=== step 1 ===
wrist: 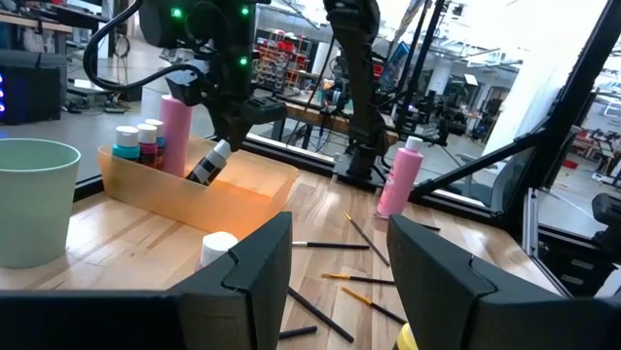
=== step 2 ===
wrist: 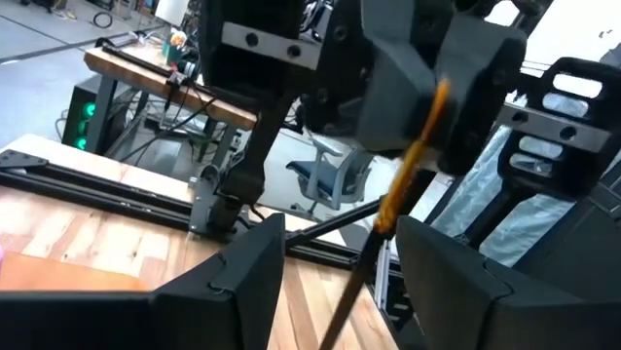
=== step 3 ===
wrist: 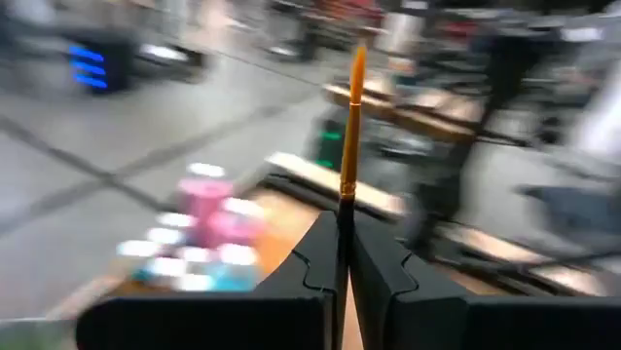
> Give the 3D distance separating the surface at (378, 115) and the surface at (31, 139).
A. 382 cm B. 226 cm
B.
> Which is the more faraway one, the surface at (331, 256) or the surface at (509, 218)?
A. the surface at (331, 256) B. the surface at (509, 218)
B.
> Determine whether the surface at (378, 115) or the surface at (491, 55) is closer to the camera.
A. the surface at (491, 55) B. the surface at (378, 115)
A.
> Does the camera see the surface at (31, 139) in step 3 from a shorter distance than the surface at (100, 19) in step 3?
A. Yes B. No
A.
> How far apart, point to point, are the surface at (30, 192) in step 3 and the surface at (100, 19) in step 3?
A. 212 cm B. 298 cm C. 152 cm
A.
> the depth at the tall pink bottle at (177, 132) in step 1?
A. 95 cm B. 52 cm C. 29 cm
B.
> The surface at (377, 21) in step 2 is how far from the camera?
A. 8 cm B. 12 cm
B.
